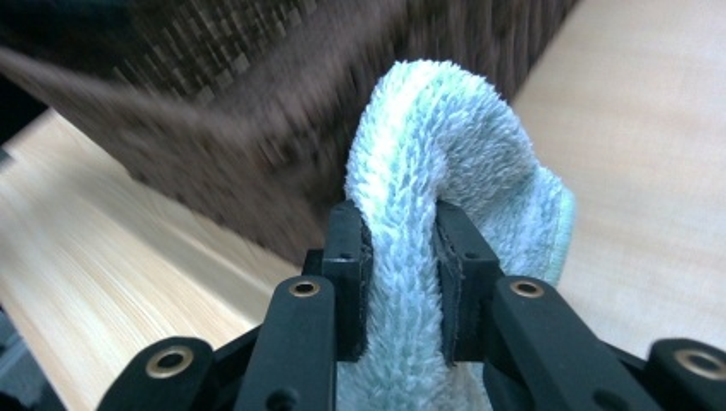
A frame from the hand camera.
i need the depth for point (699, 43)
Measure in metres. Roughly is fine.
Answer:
0.22
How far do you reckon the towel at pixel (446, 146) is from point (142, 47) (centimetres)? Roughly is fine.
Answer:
29
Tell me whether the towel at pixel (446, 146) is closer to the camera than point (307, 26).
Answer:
yes
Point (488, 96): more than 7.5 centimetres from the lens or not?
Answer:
yes
